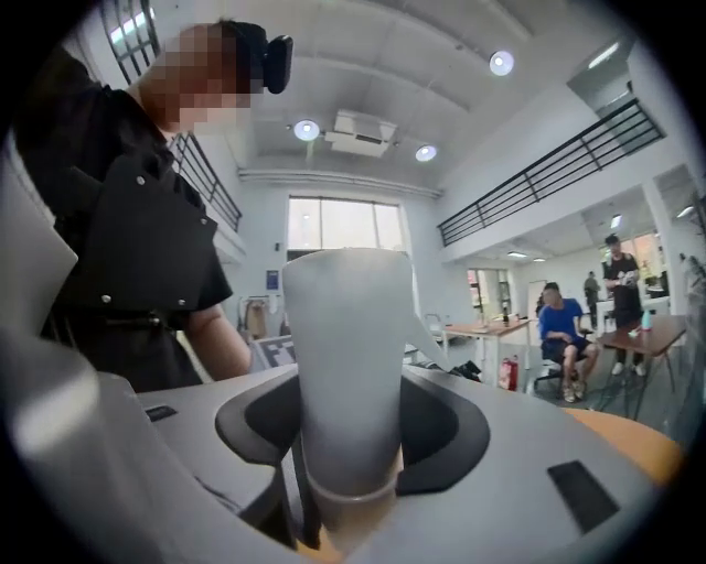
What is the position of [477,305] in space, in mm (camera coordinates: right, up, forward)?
(5932, -1208, 6787)

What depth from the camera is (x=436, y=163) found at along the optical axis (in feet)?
19.275

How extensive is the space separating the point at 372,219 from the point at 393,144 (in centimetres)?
304.2

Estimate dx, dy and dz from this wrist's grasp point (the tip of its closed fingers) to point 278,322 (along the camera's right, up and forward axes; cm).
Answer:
(-213.1, -116.6, 442.1)

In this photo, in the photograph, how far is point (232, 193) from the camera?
4195 mm

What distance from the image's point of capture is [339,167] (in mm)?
5514

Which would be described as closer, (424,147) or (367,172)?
(424,147)

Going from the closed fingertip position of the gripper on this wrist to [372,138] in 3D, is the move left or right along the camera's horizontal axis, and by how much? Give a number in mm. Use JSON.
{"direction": "right", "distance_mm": 570}

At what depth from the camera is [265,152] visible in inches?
192.72

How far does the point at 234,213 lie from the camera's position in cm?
433.3

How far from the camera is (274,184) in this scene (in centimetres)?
529.7

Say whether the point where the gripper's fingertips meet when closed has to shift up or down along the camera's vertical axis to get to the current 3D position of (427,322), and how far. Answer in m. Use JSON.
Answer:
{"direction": "down", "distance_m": 1.518}

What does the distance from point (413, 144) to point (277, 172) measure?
5103mm

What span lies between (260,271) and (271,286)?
0.600 meters

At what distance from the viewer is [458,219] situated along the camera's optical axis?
5626 mm

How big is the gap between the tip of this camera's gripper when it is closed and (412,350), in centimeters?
212.9

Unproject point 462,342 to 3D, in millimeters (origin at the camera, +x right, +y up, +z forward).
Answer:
(3939, -2205, 5101)

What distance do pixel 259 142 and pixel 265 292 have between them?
527.1 cm

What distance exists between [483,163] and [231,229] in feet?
26.203

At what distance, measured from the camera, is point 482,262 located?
6.886 meters

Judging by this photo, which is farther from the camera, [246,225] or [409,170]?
[409,170]

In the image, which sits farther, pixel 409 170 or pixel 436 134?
pixel 409 170

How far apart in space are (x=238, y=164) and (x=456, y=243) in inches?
330.73

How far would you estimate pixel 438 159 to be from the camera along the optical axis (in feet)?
18.426

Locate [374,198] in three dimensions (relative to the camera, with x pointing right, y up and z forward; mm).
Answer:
(909, 3334, 6362)
